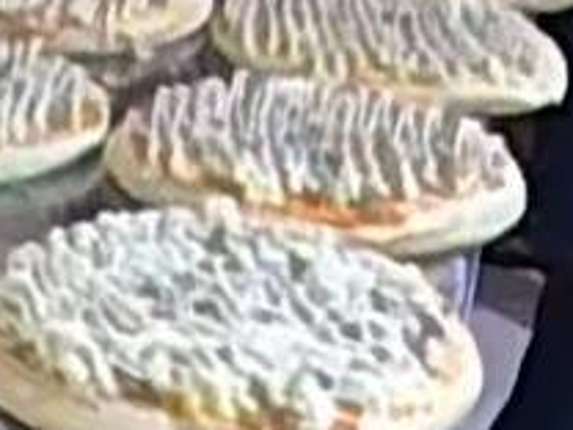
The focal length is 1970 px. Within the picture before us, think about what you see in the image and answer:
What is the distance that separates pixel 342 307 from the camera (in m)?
0.797

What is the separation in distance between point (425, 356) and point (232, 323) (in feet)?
0.248

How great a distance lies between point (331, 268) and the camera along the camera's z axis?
2.707ft

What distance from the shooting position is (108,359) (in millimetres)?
738

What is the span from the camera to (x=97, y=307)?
785 millimetres

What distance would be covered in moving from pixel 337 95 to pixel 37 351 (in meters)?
0.353

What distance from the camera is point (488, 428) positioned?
1572 mm

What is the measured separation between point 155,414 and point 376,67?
416mm

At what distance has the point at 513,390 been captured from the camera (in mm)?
1542

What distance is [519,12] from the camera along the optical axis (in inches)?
48.39

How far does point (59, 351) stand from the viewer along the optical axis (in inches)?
29.16

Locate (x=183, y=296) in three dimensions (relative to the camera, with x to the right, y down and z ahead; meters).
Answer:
(-0.042, 0.033, 0.798)

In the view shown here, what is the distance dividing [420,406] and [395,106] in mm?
316

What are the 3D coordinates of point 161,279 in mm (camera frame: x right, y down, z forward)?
(-51, 27, 813)

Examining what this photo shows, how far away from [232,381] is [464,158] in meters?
0.279

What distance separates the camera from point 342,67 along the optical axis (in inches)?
42.84

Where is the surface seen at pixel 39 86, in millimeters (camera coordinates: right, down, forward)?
(-126, -66, 1008)
